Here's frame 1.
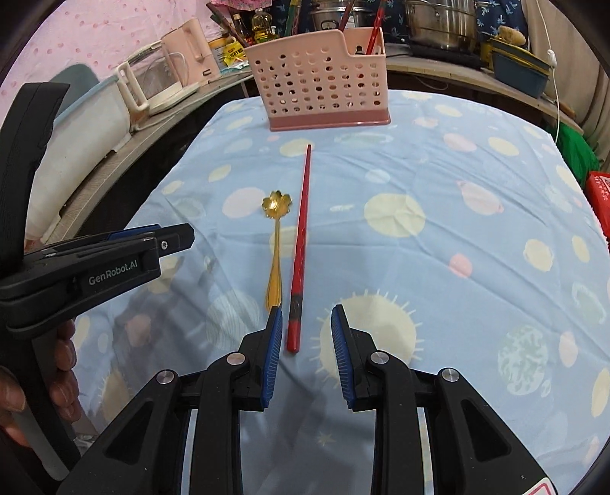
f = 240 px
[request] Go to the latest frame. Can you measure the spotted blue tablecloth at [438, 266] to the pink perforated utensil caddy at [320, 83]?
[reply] As the crow flies, the spotted blue tablecloth at [438, 266] to the pink perforated utensil caddy at [320, 83] is 0.263 metres.
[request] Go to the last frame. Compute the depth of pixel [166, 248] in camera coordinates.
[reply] The camera's distance to pixel [166, 248] comes out to 0.131 metres.
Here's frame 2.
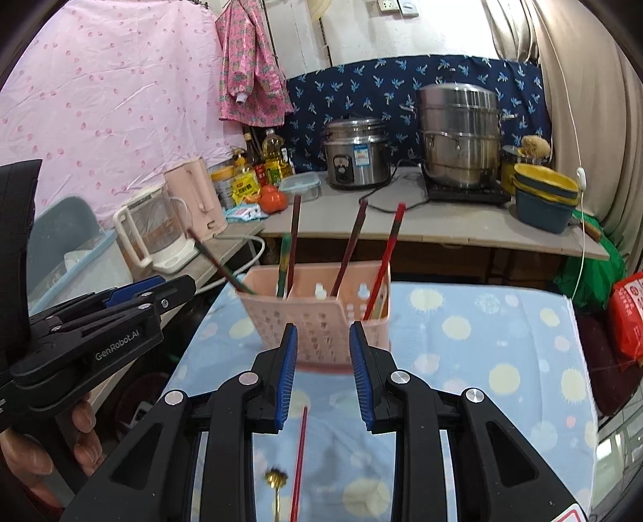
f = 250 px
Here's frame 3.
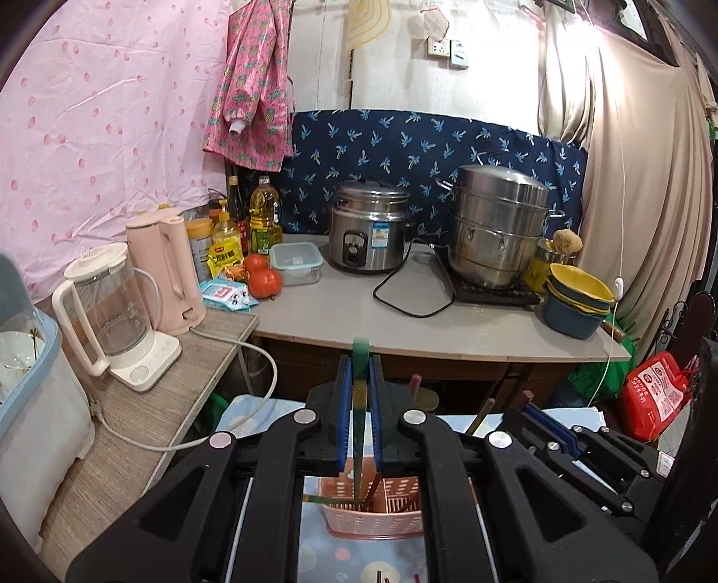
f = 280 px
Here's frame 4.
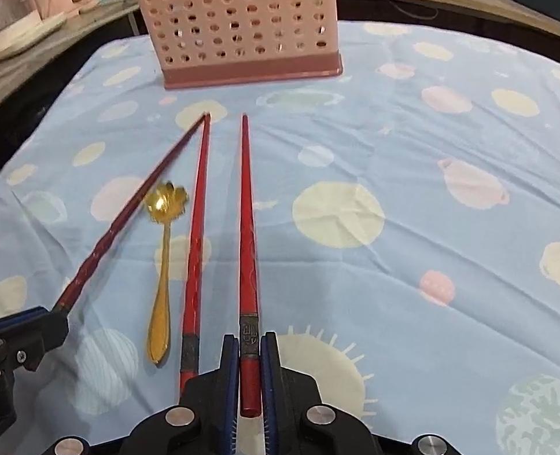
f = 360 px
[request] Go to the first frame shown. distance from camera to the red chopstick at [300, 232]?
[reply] The camera's distance to the red chopstick at [300, 232] comes out to 0.194 metres.
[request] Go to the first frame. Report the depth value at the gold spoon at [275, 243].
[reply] The gold spoon at [275, 243] has a depth from the camera of 0.196 metres.
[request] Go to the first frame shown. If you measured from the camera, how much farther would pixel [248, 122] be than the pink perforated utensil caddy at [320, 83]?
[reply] The extra depth of pixel [248, 122] over the pink perforated utensil caddy at [320, 83] is 0.127 metres.
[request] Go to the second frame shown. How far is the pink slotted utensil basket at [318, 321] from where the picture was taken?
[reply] The pink slotted utensil basket at [318, 321] sits 0.279 metres from the camera.
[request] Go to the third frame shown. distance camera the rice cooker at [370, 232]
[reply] Measured from the camera, the rice cooker at [370, 232] is 0.754 metres away.
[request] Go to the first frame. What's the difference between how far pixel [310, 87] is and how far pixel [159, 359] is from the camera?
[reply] How much farther pixel [310, 87] is than pixel [159, 359] from the camera: 0.103 metres.
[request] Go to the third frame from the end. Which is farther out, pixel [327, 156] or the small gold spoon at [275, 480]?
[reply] Comparing the small gold spoon at [275, 480] and pixel [327, 156], the more distant object is pixel [327, 156].
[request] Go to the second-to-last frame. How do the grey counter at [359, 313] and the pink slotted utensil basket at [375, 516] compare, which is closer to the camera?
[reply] Of the grey counter at [359, 313] and the pink slotted utensil basket at [375, 516], the camera is closer to the pink slotted utensil basket.
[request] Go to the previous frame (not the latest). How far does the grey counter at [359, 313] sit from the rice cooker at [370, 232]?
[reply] The segment joining the rice cooker at [370, 232] and the grey counter at [359, 313] has a length of 0.238 metres.
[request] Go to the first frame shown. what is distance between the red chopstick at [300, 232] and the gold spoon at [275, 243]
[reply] distance from the red chopstick at [300, 232] to the gold spoon at [275, 243] is roughly 0.024 metres
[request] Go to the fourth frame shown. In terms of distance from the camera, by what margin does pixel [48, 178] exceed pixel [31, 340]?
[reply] How much farther pixel [48, 178] is than pixel [31, 340] from the camera: 0.152 metres.
